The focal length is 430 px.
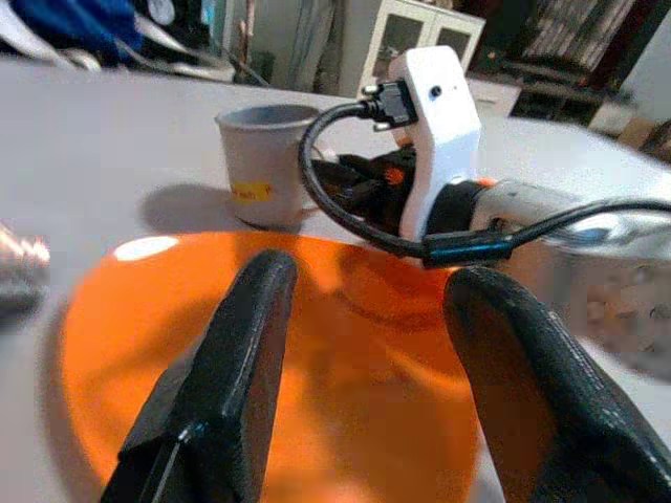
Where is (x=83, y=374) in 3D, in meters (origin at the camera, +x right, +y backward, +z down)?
(-0.116, -0.193, 0.056)

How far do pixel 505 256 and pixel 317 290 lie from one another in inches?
5.91

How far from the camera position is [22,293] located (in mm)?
223

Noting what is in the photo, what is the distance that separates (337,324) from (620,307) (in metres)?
0.156

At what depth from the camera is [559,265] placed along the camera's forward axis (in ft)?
0.613

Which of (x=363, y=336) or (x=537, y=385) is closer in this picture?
(x=537, y=385)

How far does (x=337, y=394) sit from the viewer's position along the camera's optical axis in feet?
0.761

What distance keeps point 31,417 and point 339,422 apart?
13.7 centimetres

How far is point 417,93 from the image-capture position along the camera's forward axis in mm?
199

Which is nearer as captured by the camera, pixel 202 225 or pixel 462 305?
pixel 462 305

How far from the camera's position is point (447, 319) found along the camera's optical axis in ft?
0.353

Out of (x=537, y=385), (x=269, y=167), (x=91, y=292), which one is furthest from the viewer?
(x=269, y=167)

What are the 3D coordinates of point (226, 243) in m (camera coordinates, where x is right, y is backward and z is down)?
(-0.079, -0.301, -0.006)

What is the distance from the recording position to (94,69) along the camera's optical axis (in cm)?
56.3

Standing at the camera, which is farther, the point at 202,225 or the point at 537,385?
the point at 202,225

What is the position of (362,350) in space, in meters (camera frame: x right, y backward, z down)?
(0.014, -0.263, 0.061)

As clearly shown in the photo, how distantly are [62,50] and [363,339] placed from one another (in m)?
0.647

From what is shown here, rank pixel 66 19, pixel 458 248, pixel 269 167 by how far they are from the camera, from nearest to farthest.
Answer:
pixel 458 248 → pixel 269 167 → pixel 66 19

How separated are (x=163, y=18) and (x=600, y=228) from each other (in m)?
0.888

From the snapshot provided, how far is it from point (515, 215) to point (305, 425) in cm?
14.3

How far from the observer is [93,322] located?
0.217m

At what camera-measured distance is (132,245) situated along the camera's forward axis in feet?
0.870

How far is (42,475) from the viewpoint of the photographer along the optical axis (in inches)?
6.51
